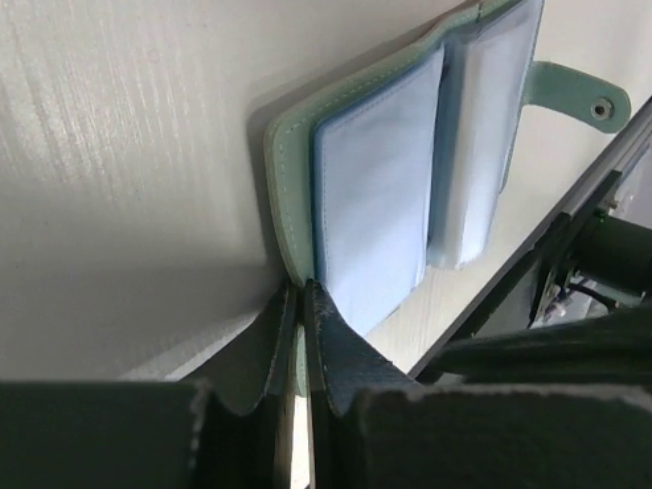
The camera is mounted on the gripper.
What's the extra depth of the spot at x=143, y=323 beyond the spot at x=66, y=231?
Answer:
2.4 centimetres.
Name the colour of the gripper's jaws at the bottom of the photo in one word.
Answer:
Black
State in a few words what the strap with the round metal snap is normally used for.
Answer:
Fastening the item closed
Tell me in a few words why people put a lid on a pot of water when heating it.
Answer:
To make it boil faster
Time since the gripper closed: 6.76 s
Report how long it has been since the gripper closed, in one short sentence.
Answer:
It has been 6.76 seconds since the gripper closed.
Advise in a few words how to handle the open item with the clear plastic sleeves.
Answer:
Grip its edge gently, without creasing the sleeves.
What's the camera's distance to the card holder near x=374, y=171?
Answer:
14.9 centimetres.
